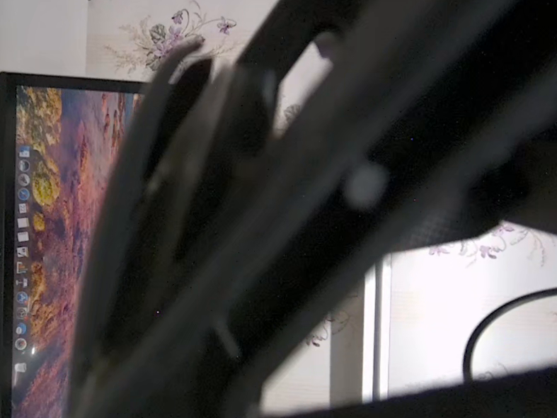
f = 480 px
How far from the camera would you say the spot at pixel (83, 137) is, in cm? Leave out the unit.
41.1
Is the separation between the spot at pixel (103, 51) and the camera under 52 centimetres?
No
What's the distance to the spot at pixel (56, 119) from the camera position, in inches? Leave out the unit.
15.8
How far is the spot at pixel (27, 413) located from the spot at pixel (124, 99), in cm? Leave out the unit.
27.8
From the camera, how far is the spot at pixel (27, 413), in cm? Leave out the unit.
35.6
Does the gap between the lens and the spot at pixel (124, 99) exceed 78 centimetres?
No
